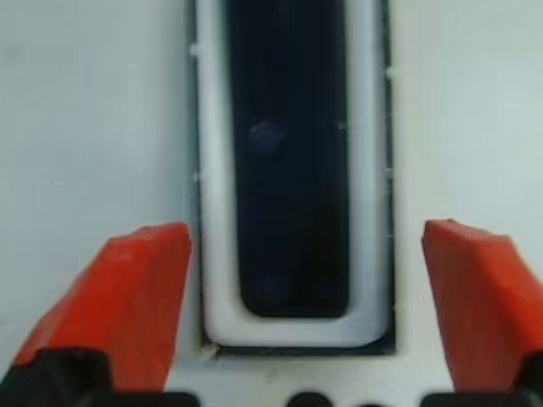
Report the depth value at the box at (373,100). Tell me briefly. Its depth is about 0.118 meters.
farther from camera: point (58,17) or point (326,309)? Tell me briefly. Point (58,17) is more distant.
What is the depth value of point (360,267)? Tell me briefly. Roughly 0.113 meters from the viewpoint.
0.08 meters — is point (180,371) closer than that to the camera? no
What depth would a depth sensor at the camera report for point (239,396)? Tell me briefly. The depth is 0.127 meters.
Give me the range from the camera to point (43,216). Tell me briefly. 0.137 meters, roughly.
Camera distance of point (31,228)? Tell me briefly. I'd estimate 0.137 meters.
